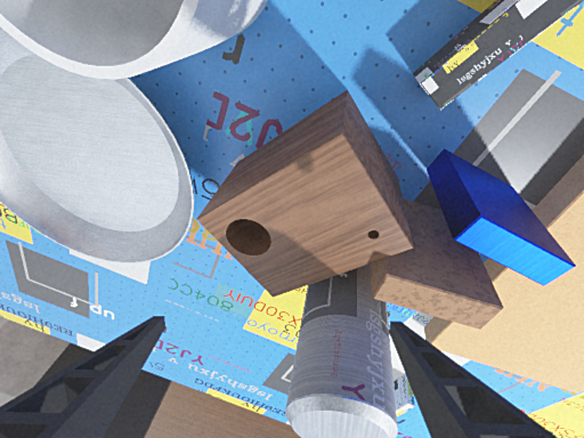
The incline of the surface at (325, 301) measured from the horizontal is 90°.
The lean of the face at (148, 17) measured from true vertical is 2°.
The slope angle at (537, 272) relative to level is 0°.
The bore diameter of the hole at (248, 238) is 0.025 meters.
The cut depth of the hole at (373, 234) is 0.006 meters.
